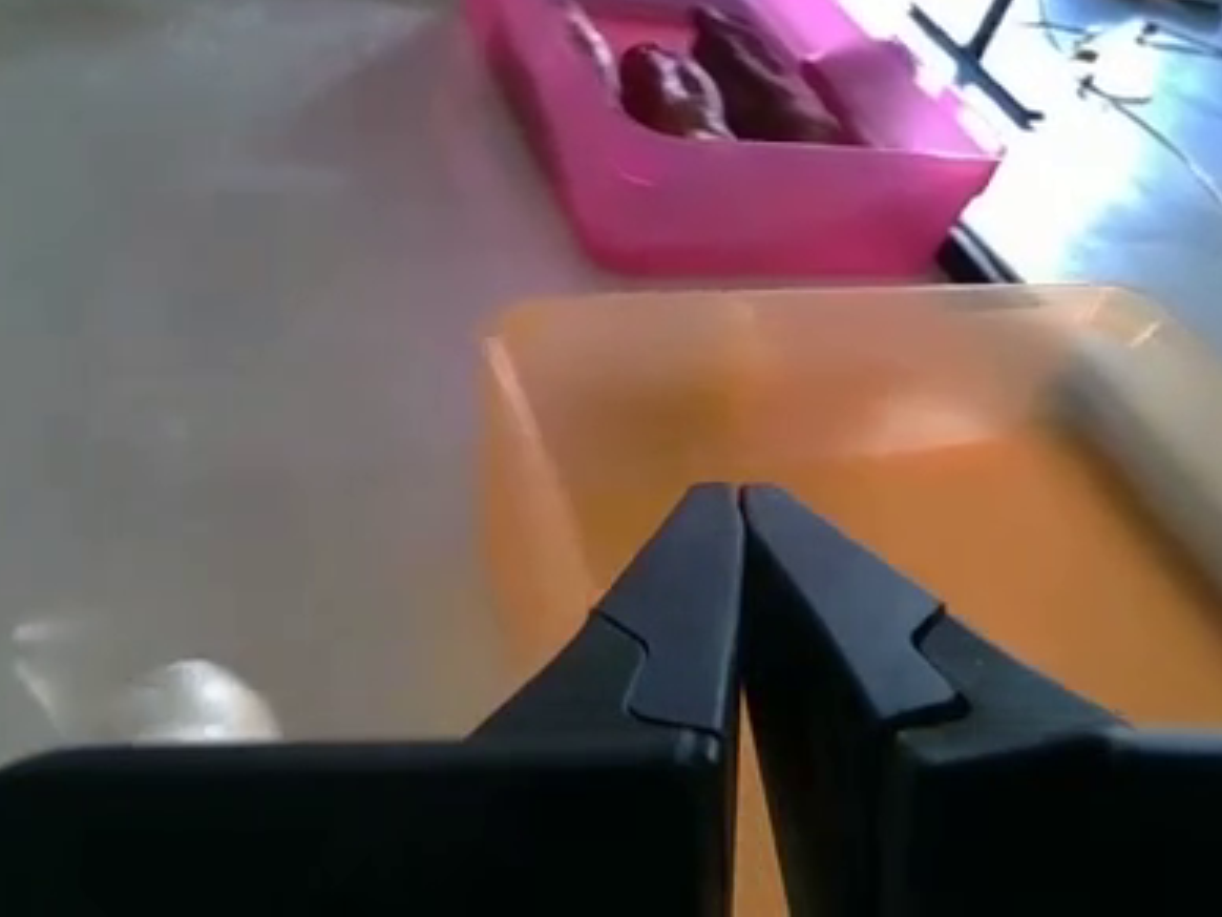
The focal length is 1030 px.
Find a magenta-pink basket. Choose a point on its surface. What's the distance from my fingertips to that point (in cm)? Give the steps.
Where the fingertips would meet: at (754, 526), depth ≈ 10.9 cm
Magenta-pink basket: at (681, 206), depth ≈ 37.5 cm
Forward = object depth - fingertip depth = 37.5 - 10.9 = 26.6 cm
Right of the fingertips ≈ -0.1 cm
Down from the fingertips ≈ -7.2 cm
Total distance = √(forward² + right² + down²) = √(26.6² + (-0.1)² + (-7.2)²) = 27.6 cm
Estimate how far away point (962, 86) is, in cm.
313.8
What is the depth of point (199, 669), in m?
0.187
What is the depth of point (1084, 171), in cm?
292.7
